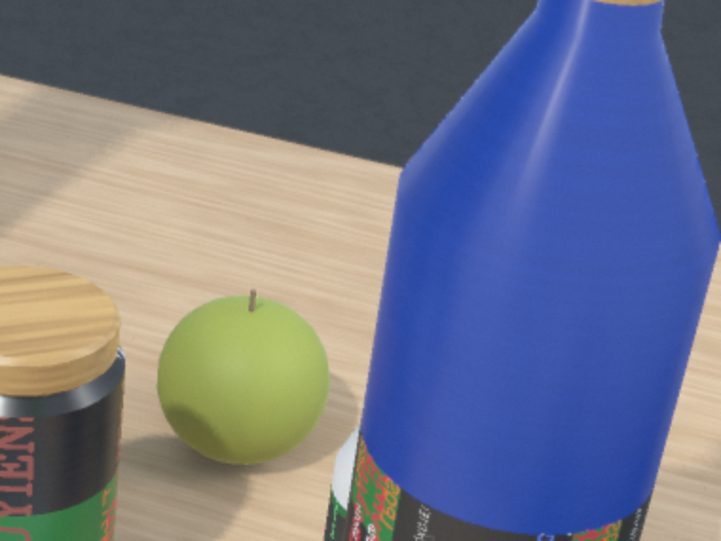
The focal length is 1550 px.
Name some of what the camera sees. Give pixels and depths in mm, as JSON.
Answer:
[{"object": "jar", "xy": [18, 460], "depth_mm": 509}, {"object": "bottle", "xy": [515, 414], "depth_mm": 402}]

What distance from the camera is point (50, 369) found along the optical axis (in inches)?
19.63

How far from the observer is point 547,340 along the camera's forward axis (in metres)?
0.39

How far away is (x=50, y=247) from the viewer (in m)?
0.84

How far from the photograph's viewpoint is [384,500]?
1.436 ft

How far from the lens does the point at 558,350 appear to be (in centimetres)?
39.1
